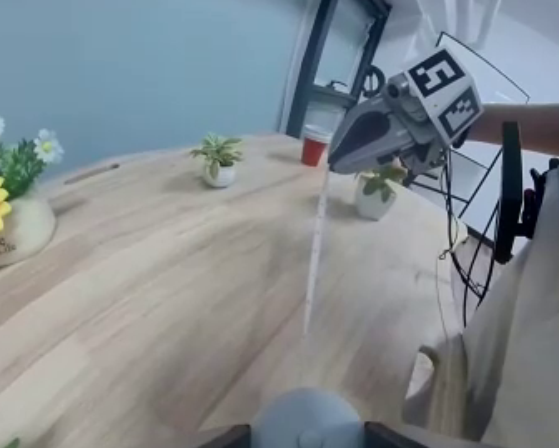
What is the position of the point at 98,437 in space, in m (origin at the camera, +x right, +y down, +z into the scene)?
(-0.145, 0.144, 0.123)

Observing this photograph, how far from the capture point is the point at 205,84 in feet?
3.386

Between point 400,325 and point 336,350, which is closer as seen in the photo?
point 336,350

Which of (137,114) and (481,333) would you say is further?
(137,114)

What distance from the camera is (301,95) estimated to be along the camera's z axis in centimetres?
147.3

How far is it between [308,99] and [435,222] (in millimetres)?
1189

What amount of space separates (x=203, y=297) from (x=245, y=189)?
0.285m

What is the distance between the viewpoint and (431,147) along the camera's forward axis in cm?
28.8

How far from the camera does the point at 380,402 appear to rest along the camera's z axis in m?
0.182

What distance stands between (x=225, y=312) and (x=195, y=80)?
103.2cm

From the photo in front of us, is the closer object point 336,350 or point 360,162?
point 336,350

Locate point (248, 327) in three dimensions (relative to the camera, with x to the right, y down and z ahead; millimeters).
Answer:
(-33, 102, 237)

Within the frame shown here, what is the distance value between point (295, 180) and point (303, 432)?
0.551 meters

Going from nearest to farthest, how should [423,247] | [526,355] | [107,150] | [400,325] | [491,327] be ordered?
[526,355], [491,327], [400,325], [423,247], [107,150]

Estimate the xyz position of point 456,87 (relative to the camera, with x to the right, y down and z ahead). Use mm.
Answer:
(178, -159, 230)

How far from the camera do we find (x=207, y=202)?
17.21 inches

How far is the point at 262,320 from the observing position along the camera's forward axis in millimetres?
248

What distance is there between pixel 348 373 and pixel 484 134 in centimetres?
36.5

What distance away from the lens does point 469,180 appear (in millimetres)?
2382

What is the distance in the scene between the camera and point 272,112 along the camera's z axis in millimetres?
1445

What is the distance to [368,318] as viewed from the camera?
0.273 m

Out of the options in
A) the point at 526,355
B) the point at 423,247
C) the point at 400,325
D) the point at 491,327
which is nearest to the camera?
the point at 526,355

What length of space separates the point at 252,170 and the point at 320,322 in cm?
42.2
